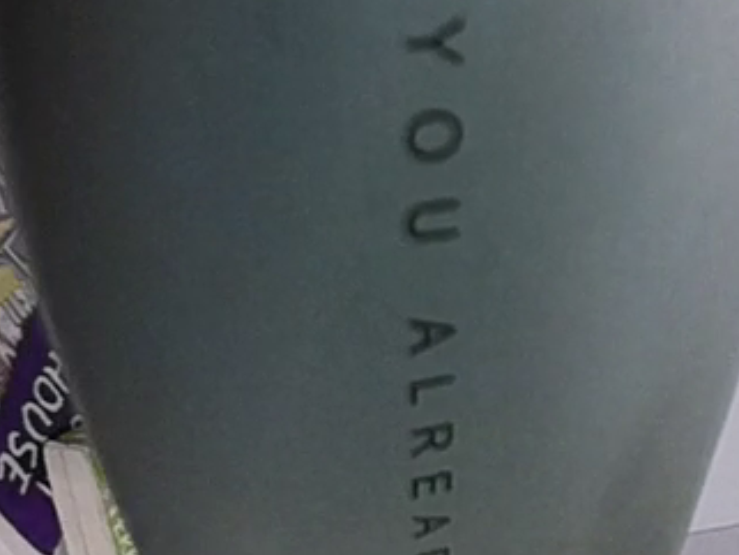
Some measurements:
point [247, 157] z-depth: 4.0 centimeters
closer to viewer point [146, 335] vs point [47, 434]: Point [146, 335]
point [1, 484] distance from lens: 27.8 centimeters
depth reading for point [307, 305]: 4.5 centimeters
